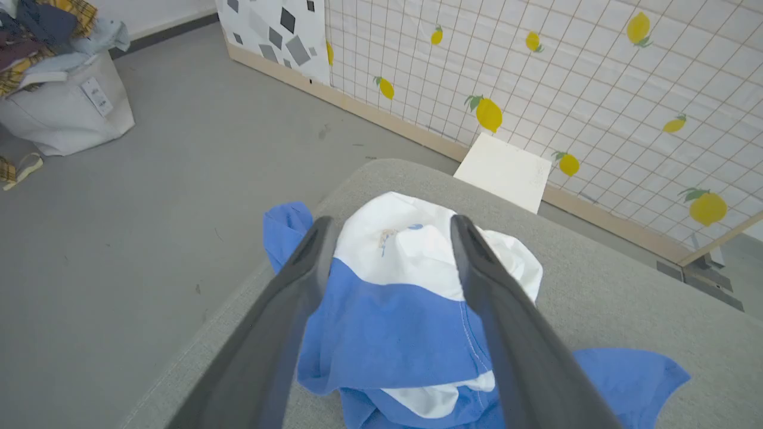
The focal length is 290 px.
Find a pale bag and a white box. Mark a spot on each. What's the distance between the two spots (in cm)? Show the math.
Pale bag: pixel (66, 112), depth ~ 77.1 cm
White box: pixel (503, 170), depth ~ 77.5 cm
Gap across the image ~ 122.2 cm
Depth gap = 77.5 - 77.1 = 0.4 cm
Total distance = sqrt(gap across the image**2 + depth gap**2) = sqrt(122.2**2 + 0.4**2) = 122.2 cm
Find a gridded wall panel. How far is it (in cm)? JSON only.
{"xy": [595, 72], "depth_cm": 62.9}
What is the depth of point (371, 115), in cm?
104.2
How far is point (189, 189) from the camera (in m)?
0.823
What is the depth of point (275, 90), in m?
1.157
